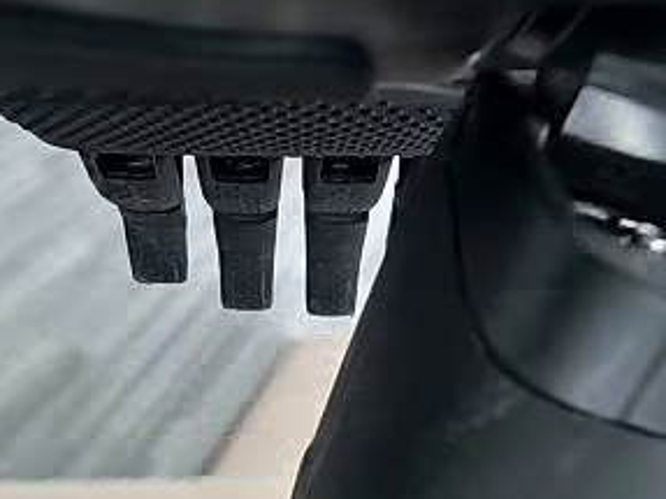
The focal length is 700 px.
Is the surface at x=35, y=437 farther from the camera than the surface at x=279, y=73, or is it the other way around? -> The surface at x=35, y=437.
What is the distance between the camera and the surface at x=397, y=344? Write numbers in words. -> Six centimetres.
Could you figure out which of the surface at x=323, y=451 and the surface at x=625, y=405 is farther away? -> The surface at x=323, y=451.
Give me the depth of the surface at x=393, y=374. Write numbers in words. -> Six centimetres.
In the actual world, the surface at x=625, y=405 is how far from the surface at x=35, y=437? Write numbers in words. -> Eighty-three centimetres.
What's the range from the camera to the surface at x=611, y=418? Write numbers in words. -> Five centimetres.
